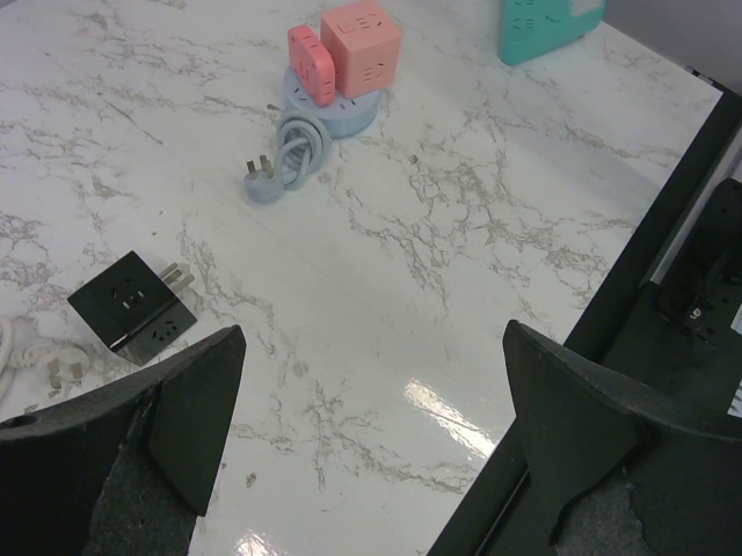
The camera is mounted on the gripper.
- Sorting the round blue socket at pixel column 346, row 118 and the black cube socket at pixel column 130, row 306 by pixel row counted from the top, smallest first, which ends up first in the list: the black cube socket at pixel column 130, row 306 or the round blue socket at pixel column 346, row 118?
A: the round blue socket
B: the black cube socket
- A
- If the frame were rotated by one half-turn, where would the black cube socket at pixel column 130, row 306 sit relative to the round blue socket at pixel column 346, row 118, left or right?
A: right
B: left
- A
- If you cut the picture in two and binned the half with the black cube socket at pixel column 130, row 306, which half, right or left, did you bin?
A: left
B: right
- A
